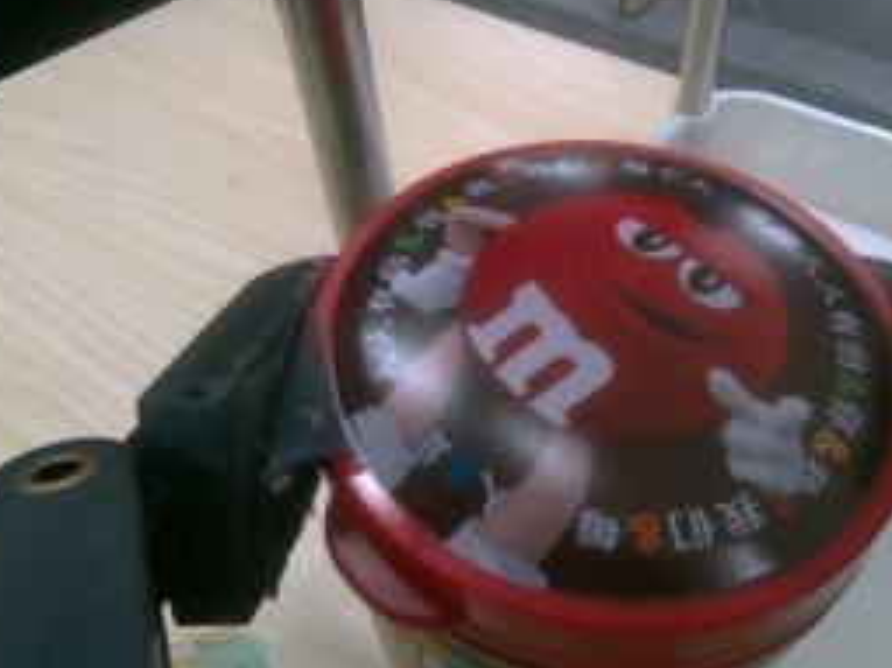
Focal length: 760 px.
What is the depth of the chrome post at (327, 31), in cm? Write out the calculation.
Real size: about 1.2 cm
Edge pixels: (287, 39), (366, 25)
Apparent size = sqrt((366 - 287)^2 + (39 - 25)^2) = 80 px
Distance from the camera = focal length * real size / apparent size = 760 * 1.2 / 80 = 11.4 cm
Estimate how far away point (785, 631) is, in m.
0.068
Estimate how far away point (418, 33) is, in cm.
46.6
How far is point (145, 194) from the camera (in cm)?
36.2
